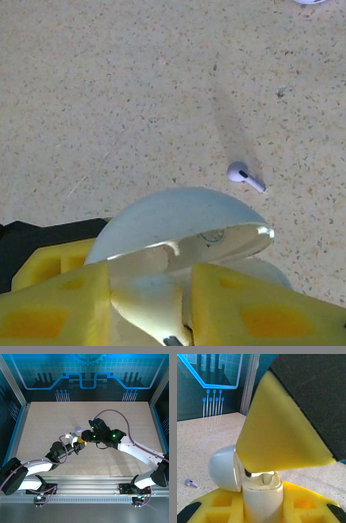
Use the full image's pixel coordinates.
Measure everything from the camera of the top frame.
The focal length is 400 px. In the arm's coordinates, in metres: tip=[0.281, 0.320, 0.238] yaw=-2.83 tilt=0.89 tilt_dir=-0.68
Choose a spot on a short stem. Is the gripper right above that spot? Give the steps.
Short stem: pixel (245, 177)
Where the gripper would land: (158, 282)
Error right in the picture ≈ -0.054 m (measured in the arm's xy plane; from this camera angle, the point appears right of the landing spot)
Error up in the picture ≈ 0.054 m
Picture right, in the arm's axes = (cos(yaw), sin(yaw)) = (cos(-2.83), sin(-2.83)) = (-0.952, -0.307)
Picture up, in the arm's axes = (-sin(yaw), cos(yaw)) = (0.307, -0.952)
Move = error right × picture right + error up × picture up = -0.054 × (-0.952, -0.307) + 0.054 × (0.307, -0.952) = (0.068, -0.035) m
New position = tip + move = (0.281, 0.320) + (0.068, -0.035) = (0.349, 0.285) m
Length of the move = √(0.068² + (-0.035)²) = 0.076 m
Lined up (within 0.02 m)? 0.076 ≥ 0.02, so no
